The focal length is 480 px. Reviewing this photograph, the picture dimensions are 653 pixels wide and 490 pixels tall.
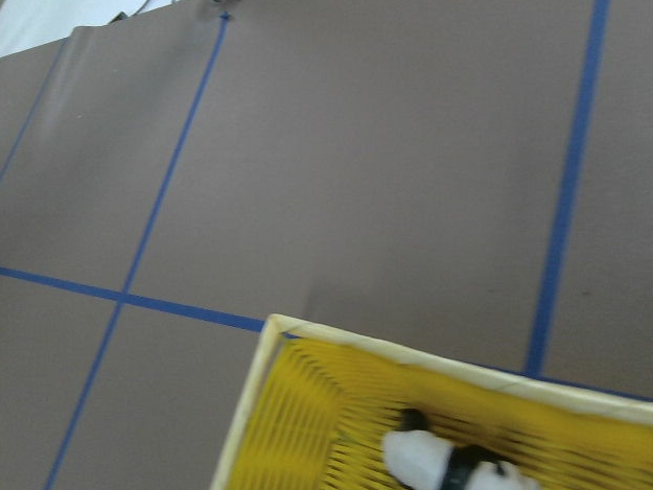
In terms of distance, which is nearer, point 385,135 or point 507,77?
point 507,77

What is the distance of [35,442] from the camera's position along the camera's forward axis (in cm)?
47.9

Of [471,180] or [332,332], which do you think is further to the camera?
[471,180]

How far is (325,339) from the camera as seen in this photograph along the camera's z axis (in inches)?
11.26

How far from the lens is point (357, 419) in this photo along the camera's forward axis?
323 millimetres

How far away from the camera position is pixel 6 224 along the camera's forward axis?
2.198 ft

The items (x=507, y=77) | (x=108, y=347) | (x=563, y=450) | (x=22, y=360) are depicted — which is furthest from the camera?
(x=22, y=360)

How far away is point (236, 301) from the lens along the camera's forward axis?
417 mm

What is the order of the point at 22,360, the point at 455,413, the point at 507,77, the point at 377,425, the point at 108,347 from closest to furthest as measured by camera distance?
the point at 455,413
the point at 377,425
the point at 507,77
the point at 108,347
the point at 22,360

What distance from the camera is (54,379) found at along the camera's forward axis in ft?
1.637

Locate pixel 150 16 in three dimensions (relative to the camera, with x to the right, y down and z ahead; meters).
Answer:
(-0.250, -0.326, 0.684)

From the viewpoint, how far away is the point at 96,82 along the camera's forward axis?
2.276 feet

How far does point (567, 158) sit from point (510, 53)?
104 mm

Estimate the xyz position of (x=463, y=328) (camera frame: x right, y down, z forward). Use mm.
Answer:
(90, 55, 316)

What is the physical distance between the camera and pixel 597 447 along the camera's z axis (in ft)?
0.783

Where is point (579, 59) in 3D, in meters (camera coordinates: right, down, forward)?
(0.179, -0.132, 0.340)

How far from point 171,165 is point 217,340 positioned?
0.723 feet

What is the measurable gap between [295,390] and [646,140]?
272mm

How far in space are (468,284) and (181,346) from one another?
0.257m

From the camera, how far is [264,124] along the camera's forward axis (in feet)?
1.577

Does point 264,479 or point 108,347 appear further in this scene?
point 108,347

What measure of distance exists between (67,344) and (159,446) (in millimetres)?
182

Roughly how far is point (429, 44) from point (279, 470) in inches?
13.89
